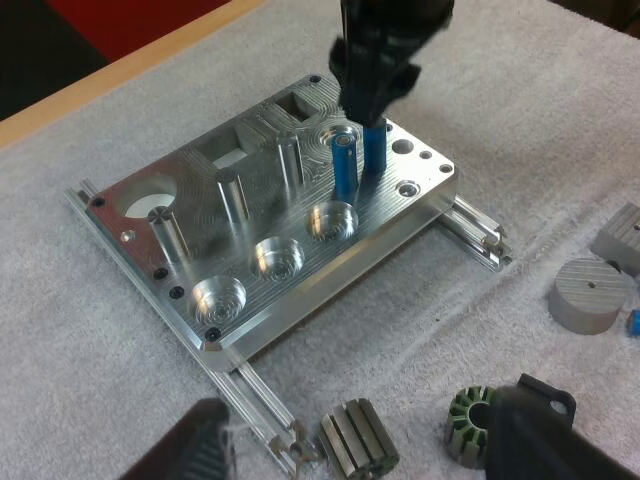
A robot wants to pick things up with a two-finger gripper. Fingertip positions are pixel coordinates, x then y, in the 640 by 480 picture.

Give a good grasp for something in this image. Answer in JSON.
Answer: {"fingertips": [[144, 253], [197, 232]]}

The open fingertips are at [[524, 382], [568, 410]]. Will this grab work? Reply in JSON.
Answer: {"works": false, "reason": "too_narrow"}

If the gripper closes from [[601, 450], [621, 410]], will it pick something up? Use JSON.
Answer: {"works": false, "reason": "misses"}

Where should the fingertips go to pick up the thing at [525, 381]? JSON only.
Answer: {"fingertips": [[535, 415], [556, 378]]}

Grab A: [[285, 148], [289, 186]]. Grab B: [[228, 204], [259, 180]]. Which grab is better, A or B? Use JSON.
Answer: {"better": "A", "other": "misses"}

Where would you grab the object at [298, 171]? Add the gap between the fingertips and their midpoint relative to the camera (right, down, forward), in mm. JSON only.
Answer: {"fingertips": [[266, 170], [315, 163]], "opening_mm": 38, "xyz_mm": [-32, -65, 472]}

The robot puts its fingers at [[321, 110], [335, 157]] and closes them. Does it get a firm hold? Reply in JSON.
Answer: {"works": false, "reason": "finger_hits_object"}

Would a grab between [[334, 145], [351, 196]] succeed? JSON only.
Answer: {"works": true}

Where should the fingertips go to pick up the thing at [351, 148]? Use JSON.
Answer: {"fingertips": [[329, 159], [359, 181]]}

